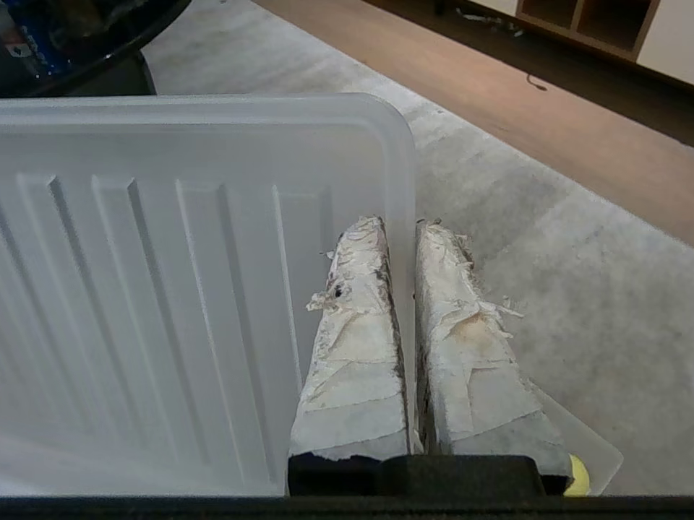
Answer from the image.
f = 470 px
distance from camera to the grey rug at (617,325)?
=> Approximately 820mm.
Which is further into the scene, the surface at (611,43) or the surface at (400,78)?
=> The surface at (400,78), I'd say.
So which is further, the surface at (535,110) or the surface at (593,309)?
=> My answer is the surface at (535,110).
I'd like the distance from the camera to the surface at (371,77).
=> It's about 1406mm away.
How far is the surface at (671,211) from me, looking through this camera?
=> Around 985mm.
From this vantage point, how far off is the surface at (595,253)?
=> Its depth is about 922mm.
